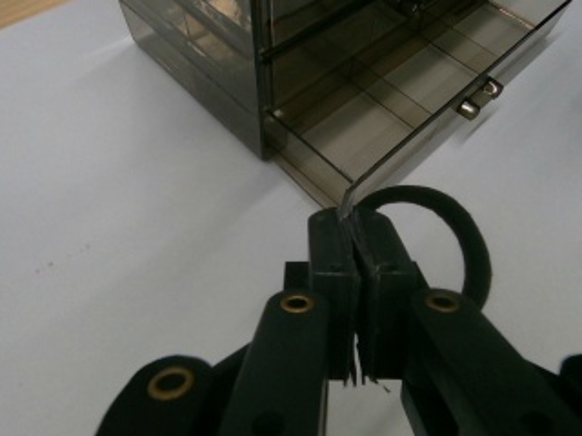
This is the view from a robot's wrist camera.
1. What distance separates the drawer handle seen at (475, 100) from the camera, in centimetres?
About 22.6 centimetres
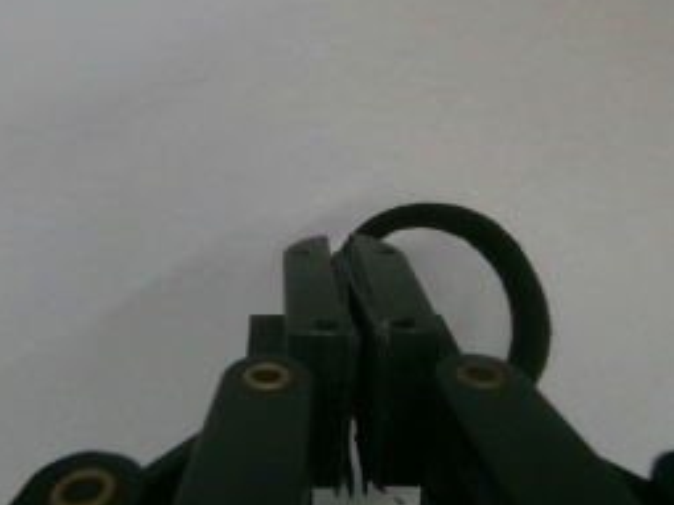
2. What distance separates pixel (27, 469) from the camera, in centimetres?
About 10.7 centimetres
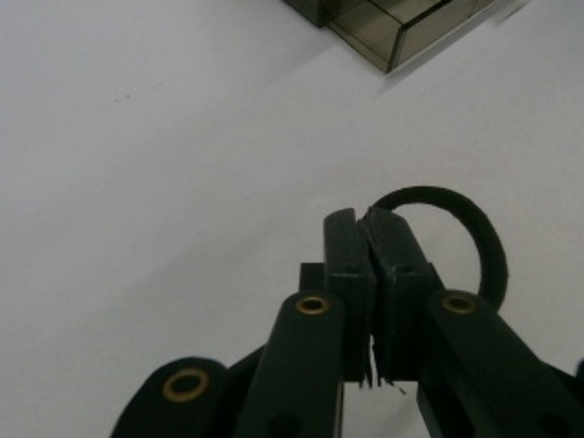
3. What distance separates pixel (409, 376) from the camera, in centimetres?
About 7.8 centimetres
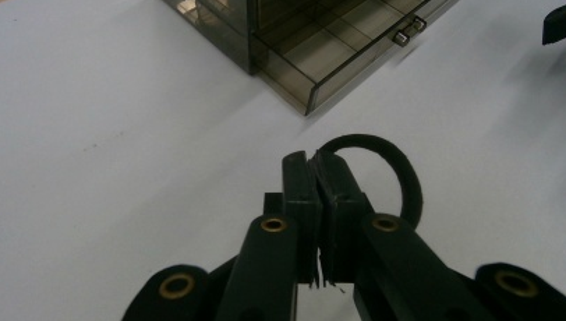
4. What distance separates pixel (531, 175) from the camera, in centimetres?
About 21.2 centimetres
